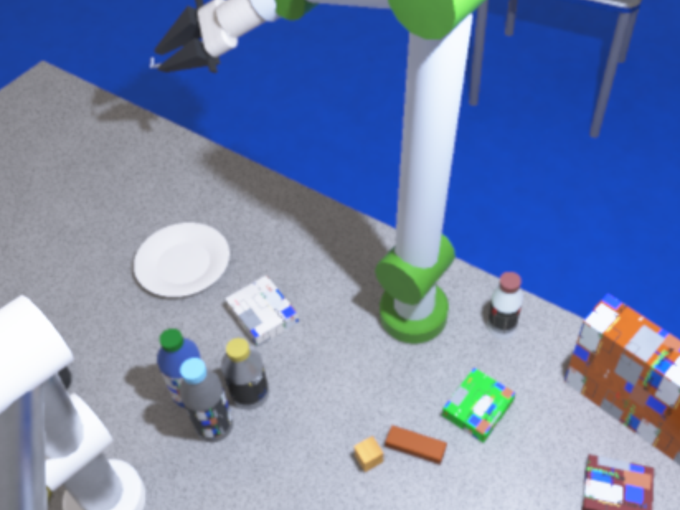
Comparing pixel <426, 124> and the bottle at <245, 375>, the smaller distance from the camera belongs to pixel <426, 124>.
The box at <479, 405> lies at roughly 44.2 inches from the camera.
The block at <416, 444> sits 43.4 inches from the camera.
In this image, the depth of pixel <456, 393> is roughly 44.7 inches.
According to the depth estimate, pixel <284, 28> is 107.8 inches from the camera.
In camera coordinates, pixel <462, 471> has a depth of 43.0 inches.
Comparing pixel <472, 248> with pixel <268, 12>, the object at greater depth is pixel <472, 248>.
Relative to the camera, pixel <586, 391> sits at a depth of 44.8 inches.
